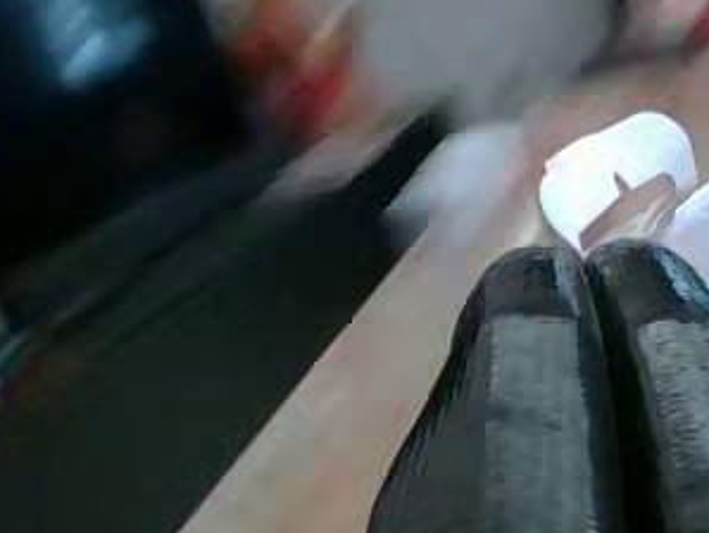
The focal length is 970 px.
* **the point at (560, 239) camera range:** 0.115m.
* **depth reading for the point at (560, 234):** 0.116m.
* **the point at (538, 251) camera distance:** 0.087m.
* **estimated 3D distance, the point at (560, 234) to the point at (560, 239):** 0.001m.
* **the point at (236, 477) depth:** 0.474m.
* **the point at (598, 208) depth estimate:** 0.116m.
